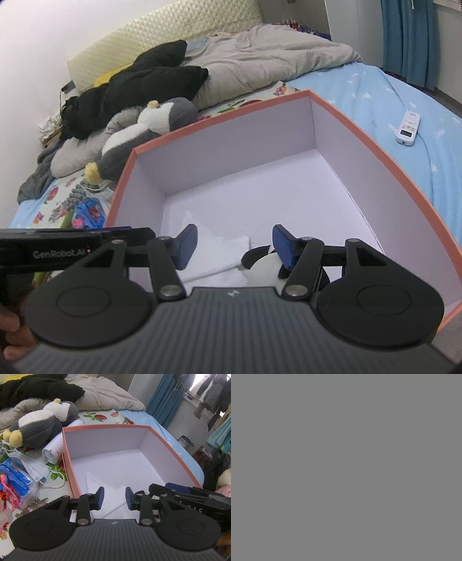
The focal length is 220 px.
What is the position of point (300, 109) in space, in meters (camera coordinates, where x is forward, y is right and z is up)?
(0.318, 0.106, 0.111)

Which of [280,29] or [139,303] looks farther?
[280,29]

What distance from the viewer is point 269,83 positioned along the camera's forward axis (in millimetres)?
627

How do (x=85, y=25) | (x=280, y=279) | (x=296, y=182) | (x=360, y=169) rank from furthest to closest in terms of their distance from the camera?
(x=85, y=25) > (x=296, y=182) > (x=360, y=169) > (x=280, y=279)

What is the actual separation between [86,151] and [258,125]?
24.91 inches

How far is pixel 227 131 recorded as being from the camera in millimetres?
334

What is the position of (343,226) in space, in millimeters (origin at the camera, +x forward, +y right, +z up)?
(250, 142, -62)

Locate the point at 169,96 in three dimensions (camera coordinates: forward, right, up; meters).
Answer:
(0.546, -0.178, 0.228)

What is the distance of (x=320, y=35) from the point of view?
1.404 meters

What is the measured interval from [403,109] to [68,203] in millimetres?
866

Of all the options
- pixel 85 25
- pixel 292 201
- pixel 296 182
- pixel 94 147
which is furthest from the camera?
pixel 85 25

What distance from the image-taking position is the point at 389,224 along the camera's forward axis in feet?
0.593

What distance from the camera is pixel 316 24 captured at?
1.421 meters

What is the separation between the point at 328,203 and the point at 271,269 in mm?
176

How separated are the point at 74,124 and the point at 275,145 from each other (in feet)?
2.410

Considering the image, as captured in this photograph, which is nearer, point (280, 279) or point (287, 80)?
point (280, 279)

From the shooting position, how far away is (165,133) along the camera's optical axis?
0.463 metres

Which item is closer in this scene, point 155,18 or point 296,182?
point 296,182

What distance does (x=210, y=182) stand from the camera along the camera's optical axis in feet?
1.284

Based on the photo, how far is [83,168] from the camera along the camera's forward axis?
63.7 centimetres

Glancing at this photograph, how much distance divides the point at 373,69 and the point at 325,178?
0.587 m

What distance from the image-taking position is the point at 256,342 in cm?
4.1

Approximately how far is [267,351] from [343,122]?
0.253 m
